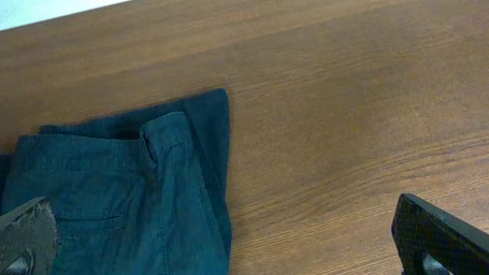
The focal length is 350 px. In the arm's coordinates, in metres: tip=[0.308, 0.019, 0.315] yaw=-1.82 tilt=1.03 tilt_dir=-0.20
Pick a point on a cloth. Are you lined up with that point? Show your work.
Cloth: pixel (126, 170)
Spot straight below the gripper: below the picture
Offset right in the picture ≈ -0.135 m
Offset up in the picture ≈ 0.116 m
Picture right, in the arm's axes = (cos(yaw), sin(yaw)) = (cos(-1.82), sin(-1.82)) = (-0.247, -0.969)
Picture up, in the arm's axes = (-sin(yaw), cos(yaw)) = (0.969, -0.247)
Move = offset right × picture right + offset up × picture up = -0.135 × (-0.247, -0.969) + 0.116 × (0.969, -0.247) = (0.146, 0.102) m
Target = tip + move = (0.308, 0.019) + (0.146, 0.102) = (0.454, 0.121) m
Distance to move = √(0.146² + 0.102²) = 0.178 m
Lined up (within 0.02 m)? 0.178 ≥ 0.02, so no
